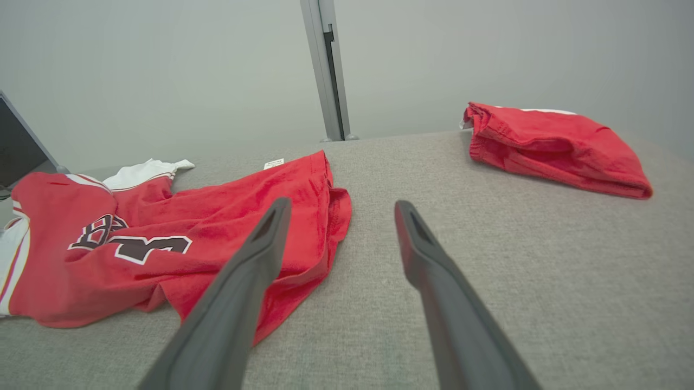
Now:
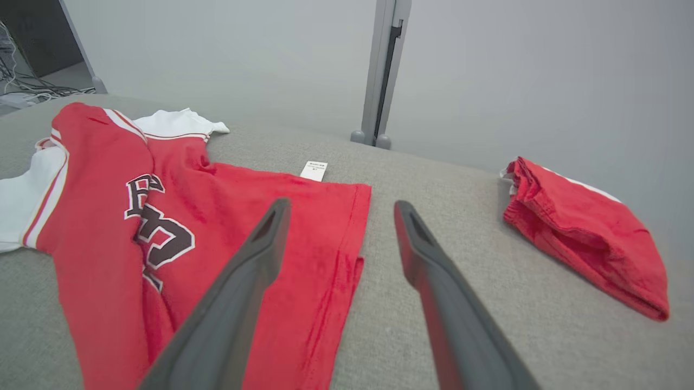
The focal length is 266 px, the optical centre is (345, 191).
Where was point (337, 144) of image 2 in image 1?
[302, 148]
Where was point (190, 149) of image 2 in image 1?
[152, 185]
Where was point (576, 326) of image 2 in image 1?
[568, 225]
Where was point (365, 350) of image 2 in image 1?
[366, 307]
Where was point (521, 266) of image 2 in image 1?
[499, 191]
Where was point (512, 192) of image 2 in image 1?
[472, 134]
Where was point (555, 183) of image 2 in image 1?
[508, 112]
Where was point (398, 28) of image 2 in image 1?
[329, 32]
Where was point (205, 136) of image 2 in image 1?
[170, 174]
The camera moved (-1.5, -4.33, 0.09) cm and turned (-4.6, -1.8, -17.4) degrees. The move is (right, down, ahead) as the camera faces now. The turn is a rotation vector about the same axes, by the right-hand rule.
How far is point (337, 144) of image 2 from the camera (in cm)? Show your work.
Same point in image 1: (302, 148)
Lens distortion: small
Corrected for the turn = (302, 148) rotated by (4.6, 1.8, 17.4) degrees = (328, 116)
Shift in y = 116 - 144 = -28 px
Pixels from centre = 116 - 191 = -75 px
Depth = (focal length × move down - pixels from centre × move ahead) / shift = (266 × (-4.33) - (-75) × 0.09) / (-28) = (-1151.78 - (-6.75)) / (-28) = -1145.03 / (-28) = 40.9 cm
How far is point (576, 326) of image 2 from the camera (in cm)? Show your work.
Same point in image 1: (568, 225)
Lens distortion: too large to triangulate
Estimated depth ≈ 19.9 cm
